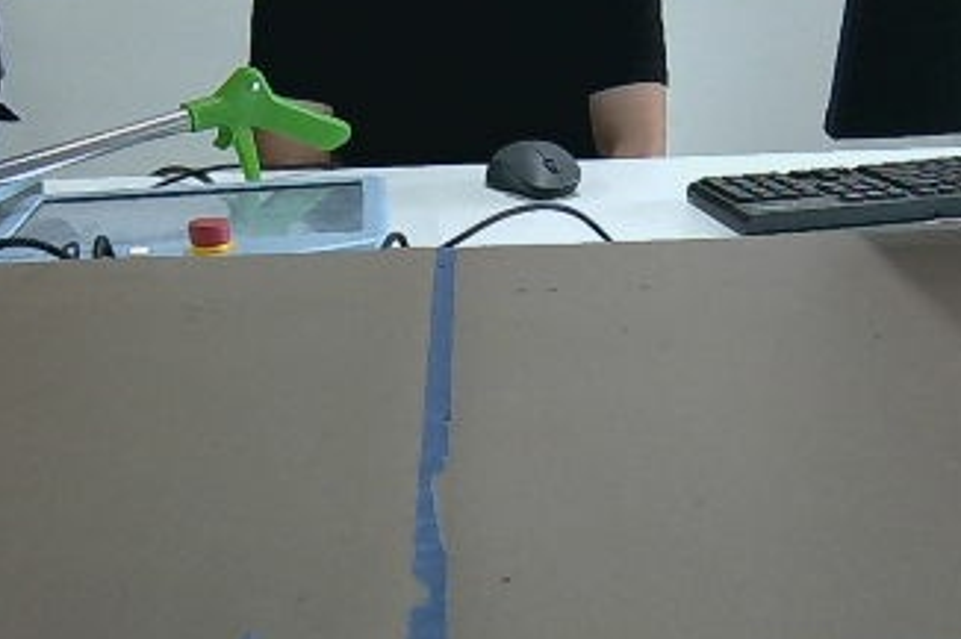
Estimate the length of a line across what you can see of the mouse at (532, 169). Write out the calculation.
Real span ≈ 8.5 cm
Opposite edges: (487, 169), (579, 169)
Span in the image = 579 − 487 = 92 px
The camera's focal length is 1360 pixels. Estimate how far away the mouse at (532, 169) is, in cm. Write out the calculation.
Depth = focal length × real span / span in the image = 1360 × 8.5 / 92 = 125.7 cm
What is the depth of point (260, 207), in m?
1.077
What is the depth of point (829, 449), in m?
0.446
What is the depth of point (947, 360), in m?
0.518
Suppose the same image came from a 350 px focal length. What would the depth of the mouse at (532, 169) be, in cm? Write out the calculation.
Depth = focal length × real span / span in the image = 350 × 8.5 / 92 = 32.3 cm
